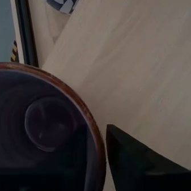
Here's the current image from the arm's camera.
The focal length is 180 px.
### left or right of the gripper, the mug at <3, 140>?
left

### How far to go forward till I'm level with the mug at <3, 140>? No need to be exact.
~29 millimeters

